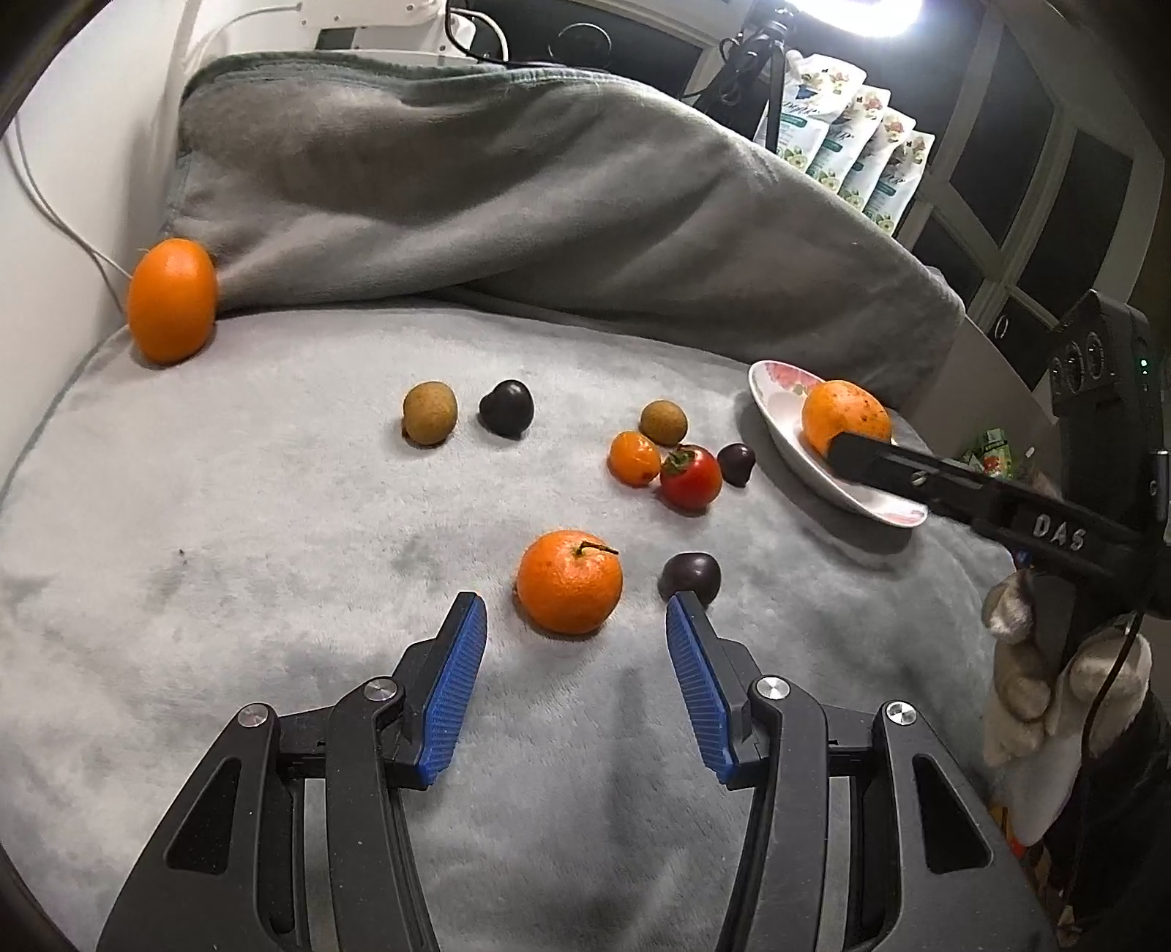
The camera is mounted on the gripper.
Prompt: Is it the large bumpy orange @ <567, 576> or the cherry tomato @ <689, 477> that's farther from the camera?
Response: cherry tomato

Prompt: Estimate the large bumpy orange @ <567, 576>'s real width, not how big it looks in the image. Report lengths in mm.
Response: 35

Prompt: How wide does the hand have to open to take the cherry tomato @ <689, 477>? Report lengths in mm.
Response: 31

